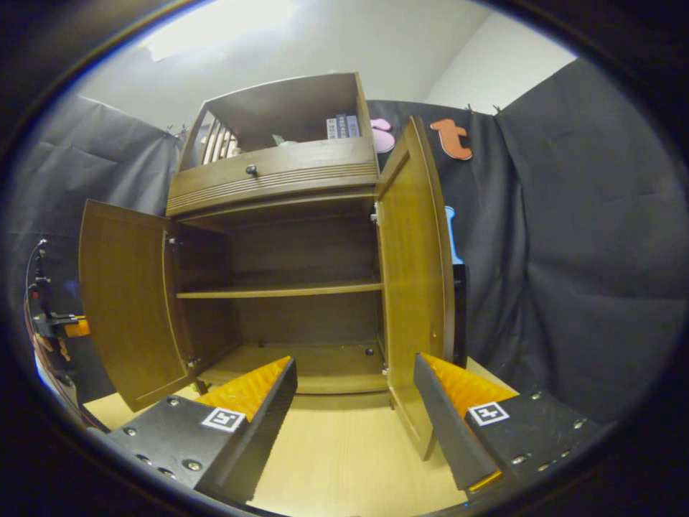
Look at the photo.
**how far away is the spot at pixel (447, 165) from the camera in this shot
[mm]**
875 millimeters

**How far would I have to move to get from the spot at pixel (463, 298) to the spot at pixel (525, 319) in a straight line in mm?**
964 millimeters

**Distance of the spot at pixel (463, 298) from camera < 100 millimeters?**
No

**Checking: how far is the spot at pixel (542, 294) from my camera right now in mm?**
696 millimeters

